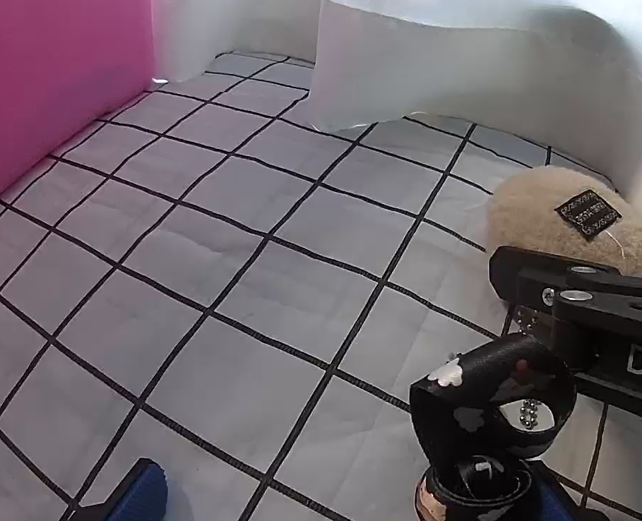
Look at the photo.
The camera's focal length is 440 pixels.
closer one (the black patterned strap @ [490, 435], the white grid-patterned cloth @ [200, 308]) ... the black patterned strap
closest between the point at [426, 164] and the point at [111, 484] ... the point at [111, 484]
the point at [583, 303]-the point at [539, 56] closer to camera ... the point at [583, 303]
